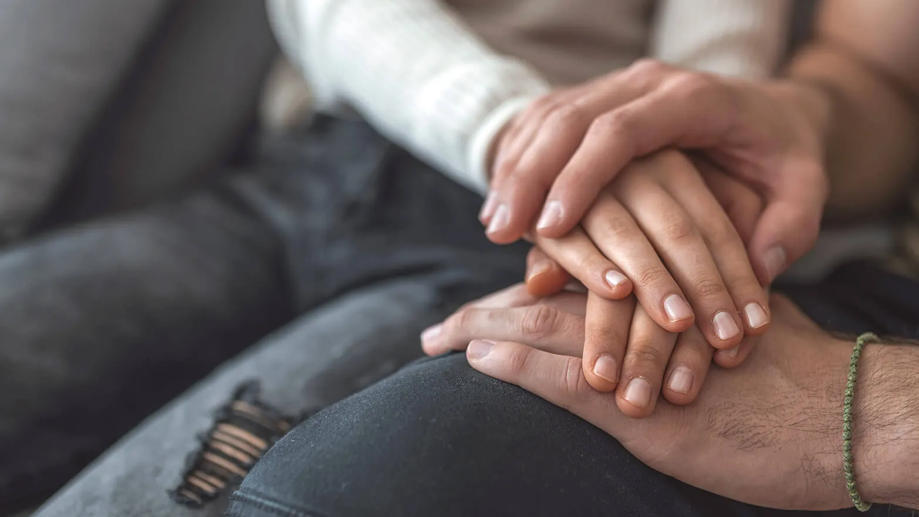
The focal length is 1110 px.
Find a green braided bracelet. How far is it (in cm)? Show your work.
Position in the image: (850, 419)
Edges: (854, 506), (864, 332)
Apparent size = √((864 − 854)² + (506 − 332)²) = 174 px
Actual size ≈ 6.8 cm
Depth = focal length × actual size / apparent size = 1110 × 6.8 / 174 = 43.4 cm
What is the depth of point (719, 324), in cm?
45.2
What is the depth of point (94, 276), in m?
0.633
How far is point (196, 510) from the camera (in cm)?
48.7
